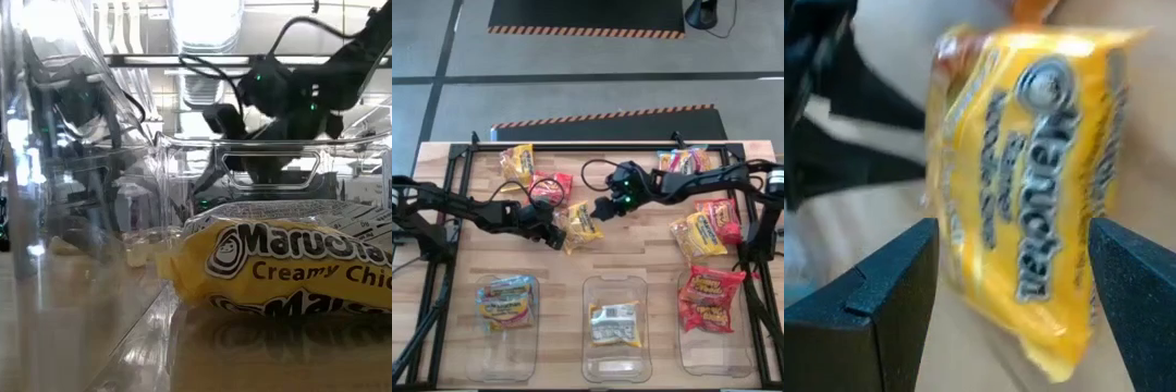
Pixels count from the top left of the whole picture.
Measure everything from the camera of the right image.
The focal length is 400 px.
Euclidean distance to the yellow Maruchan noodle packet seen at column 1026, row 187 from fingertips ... 3.9 cm.
